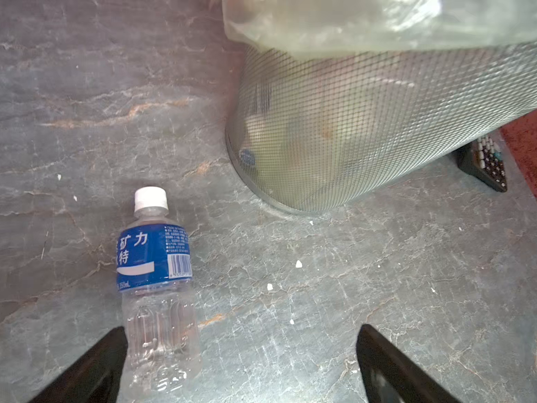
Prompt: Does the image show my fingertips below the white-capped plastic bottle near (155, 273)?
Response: Yes.

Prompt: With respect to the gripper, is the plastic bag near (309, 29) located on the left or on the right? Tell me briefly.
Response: My answer: right.

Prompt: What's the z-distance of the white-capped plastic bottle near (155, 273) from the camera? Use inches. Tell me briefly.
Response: Depth: 7.4 inches.

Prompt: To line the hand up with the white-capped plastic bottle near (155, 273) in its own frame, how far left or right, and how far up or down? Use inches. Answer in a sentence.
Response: The in-plane displacement from the gripper axis to the white-capped plastic bottle near (155, 273) amounts to 2.7 inches to the left and 1.7 inches down.

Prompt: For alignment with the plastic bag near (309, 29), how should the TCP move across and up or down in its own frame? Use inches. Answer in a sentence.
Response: The in-plane displacement from the gripper axis to the plastic bag near (309, 29) amounts to 1.1 inches to the right and 4.2 inches up.

